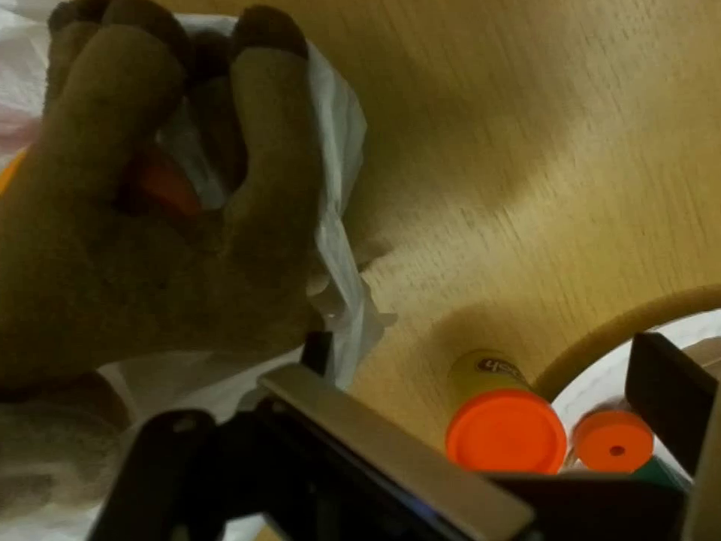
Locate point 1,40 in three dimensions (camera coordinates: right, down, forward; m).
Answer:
(-0.137, -0.088, 0.217)

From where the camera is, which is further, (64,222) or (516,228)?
(516,228)

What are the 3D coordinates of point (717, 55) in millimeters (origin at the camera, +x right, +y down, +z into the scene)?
(149, -90, 226)

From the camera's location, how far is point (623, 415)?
27.7cm

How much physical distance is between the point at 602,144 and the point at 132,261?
20.0cm

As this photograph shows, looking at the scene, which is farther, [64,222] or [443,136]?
[443,136]

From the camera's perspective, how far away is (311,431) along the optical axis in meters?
0.101

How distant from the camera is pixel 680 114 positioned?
0.235 metres

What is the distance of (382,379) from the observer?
0.934ft

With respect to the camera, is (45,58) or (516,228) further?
(516,228)

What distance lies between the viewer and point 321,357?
0.135m

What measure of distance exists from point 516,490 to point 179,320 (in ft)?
0.299

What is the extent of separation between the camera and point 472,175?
0.811 feet

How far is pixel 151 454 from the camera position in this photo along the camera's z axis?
0.093 metres

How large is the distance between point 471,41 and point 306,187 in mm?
126

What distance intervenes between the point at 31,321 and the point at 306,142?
0.077 m

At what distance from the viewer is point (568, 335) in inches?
10.71
